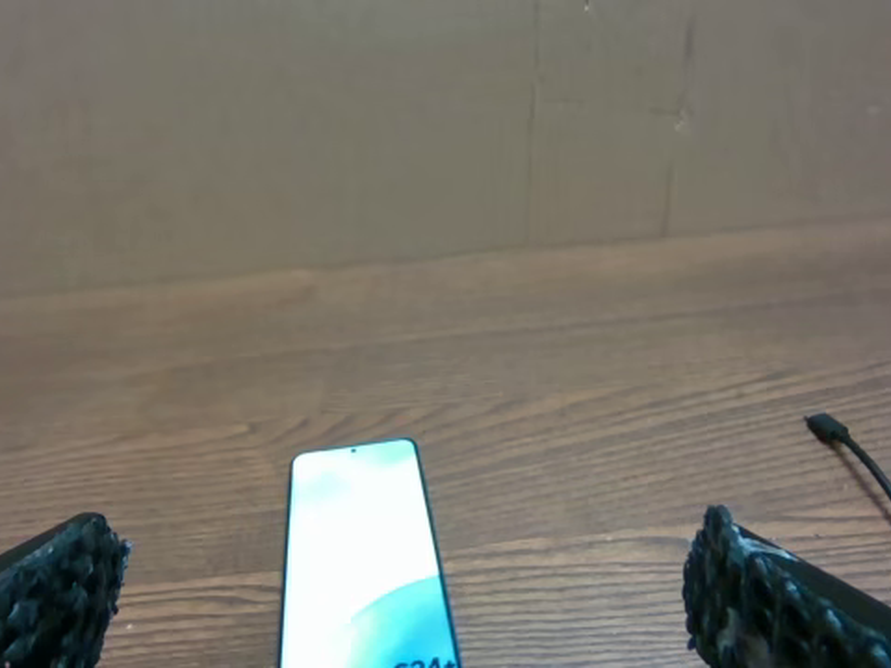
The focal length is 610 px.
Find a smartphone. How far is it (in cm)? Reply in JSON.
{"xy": [366, 613], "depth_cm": 26.6}
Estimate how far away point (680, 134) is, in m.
0.590
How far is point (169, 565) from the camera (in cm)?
30.7
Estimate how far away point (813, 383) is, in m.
0.401
